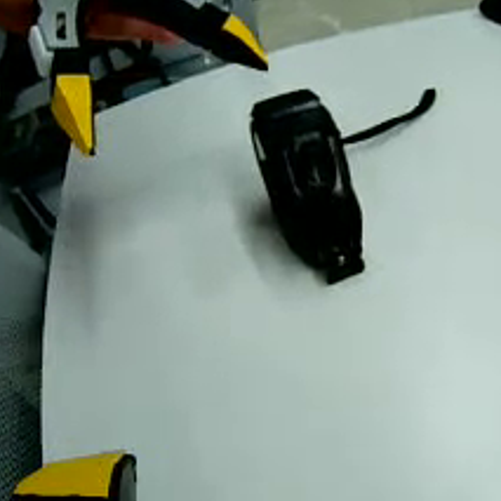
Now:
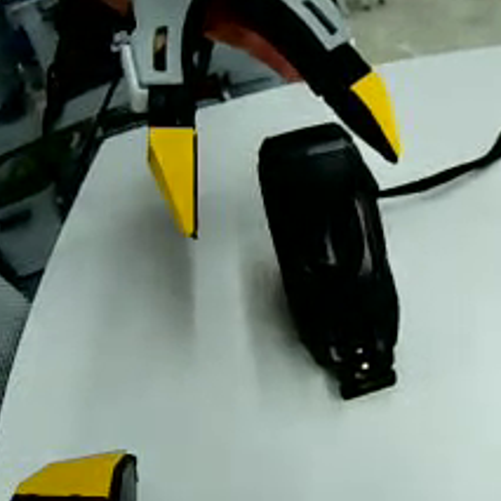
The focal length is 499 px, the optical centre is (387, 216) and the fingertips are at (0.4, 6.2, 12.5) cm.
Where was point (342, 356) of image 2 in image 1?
[324, 255]
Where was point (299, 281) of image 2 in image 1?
[290, 202]
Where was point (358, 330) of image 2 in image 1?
[335, 235]
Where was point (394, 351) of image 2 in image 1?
[361, 247]
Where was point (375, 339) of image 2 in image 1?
[347, 241]
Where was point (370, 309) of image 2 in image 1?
[343, 218]
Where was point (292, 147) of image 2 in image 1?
[277, 108]
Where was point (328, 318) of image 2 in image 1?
[313, 228]
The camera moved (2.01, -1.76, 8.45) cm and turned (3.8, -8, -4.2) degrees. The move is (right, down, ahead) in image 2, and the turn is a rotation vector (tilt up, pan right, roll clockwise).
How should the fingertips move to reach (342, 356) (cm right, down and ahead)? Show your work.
Same point in image 1: (324, 255)
Lens distortion: small
Without the rotation = (324, 255) rotated by (-3.8, 8, 4.2) degrees = (390, 286)
Disparity in y = 286 - 356 = -70 px
Pixels from centre = 286 - 216 = 70 px
Depth = (focal length × move down - pixels from centre × move ahead) / disparity = (499 × (-1.76) - 70 × 8.45) / (-70) = (-878.24 - 591.5) / (-70) = -1469.74 / (-70) = 21.0 cm
Right of the camera ≈ -2.0 cm
Down from the camera ≈ 6.1 cm
From the fingertips = (right, down, depth) - fingertips = (-2.0, 6.1, 21.0) - (0.4, 6.2, 12.5) = (-2.4, -0.1, 8.5) cm
Is that point where the fingertips would close? no
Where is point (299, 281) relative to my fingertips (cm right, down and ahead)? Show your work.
Same point in image 1: (290, 202)
Lens distortion: small
Without the rotation = (290, 202) rotated by (-3.8, 8, 4.2) degrees = (361, 231)
Disparity in x = 361 - 299 = 62 px
Pixels from centre = 361 - 387 = -26 px
Depth = (focal length × move right - pixels from centre × move ahead) / disparity = (499 × 2.01 - (-26) × 8.45) / 62 = (1002.99 - (-219.7)) / 62 = 1222.69 / 62 = 19.7 cm
Right of the camera = (x - centre x) × depth / focal length = (299 - 387) × 19.7 / 499 = -3.5 cm
Down from the camera = (y - centre y) × depth / focal length = (281 - 216) × 19.7 / 499 = 2.6 cm
From the fingertips = (right, down, depth) - fingertips = (-3.5, 2.6, 19.7) - (0.4, 6.2, 12.5) = (-3.9, -3.6, 7.2) cm
Is that point where the fingertips would close? no
